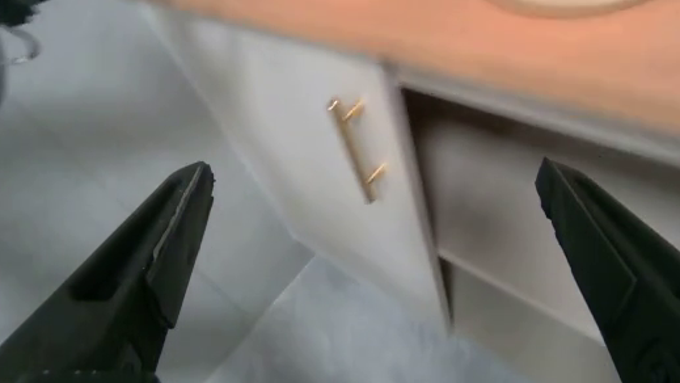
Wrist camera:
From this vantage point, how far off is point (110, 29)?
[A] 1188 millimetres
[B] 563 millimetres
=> B
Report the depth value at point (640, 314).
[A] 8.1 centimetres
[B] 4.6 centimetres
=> A
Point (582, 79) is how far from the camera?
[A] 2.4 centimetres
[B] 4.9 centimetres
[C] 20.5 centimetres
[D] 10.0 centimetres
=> C
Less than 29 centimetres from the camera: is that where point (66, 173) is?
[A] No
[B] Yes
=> A
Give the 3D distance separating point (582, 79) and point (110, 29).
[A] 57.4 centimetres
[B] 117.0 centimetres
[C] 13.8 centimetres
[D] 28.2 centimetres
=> A
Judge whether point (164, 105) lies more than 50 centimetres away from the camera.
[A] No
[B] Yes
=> B
